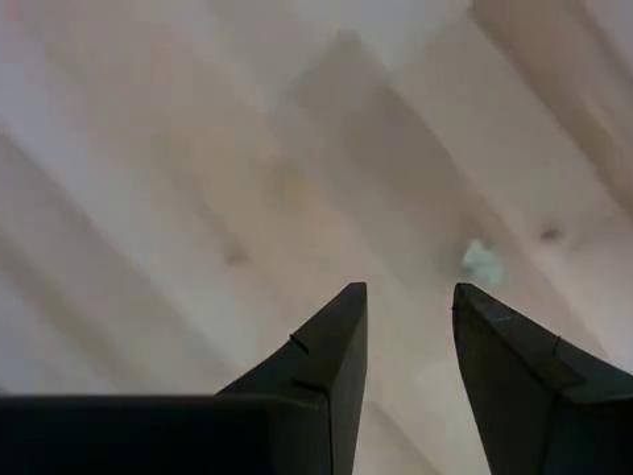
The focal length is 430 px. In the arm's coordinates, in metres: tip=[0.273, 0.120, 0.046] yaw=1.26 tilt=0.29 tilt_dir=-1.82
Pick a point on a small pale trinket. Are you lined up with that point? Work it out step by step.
Small pale trinket: pixel (483, 264)
Where the gripper would land: (450, 239)
Error right in the image: about 0.012 m
Error up in the image: about -0.009 m
Image right, in the arm's axes = (cos(yaw), sin(yaw)) = (cos(1.26), sin(1.26)) = (0.306, 0.952)
Image up, in the arm's axes = (-sin(yaw), cos(yaw)) = (-0.952, 0.306)
Move = error right * image right + error up * image up = 0.012 * (0.306, 0.952) + (-0.009) * (-0.952, 0.306) = (0.012, 0.009) m
Goal = tip + move = (0.273, 0.120) + (0.012, 0.009) = (0.285, 0.129) m
Distance to move = sqrt(0.012^2 + 0.009^2) = 0.015 m
Lined up (within 0.02 m)? 0.015 < 0.02, so yes
